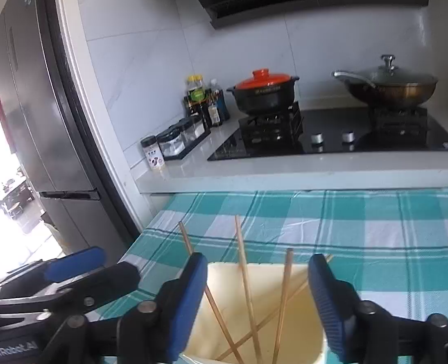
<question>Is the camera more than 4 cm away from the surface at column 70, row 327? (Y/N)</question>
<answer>Y.</answer>
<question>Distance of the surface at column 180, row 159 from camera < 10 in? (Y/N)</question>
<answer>N.</answer>
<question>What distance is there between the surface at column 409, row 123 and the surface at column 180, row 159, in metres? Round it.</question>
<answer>0.76 m.</answer>
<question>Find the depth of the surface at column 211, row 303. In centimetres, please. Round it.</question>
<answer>28 cm.</answer>
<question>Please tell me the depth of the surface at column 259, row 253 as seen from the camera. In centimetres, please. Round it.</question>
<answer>47 cm.</answer>
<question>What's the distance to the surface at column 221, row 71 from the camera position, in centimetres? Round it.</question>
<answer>110 cm.</answer>
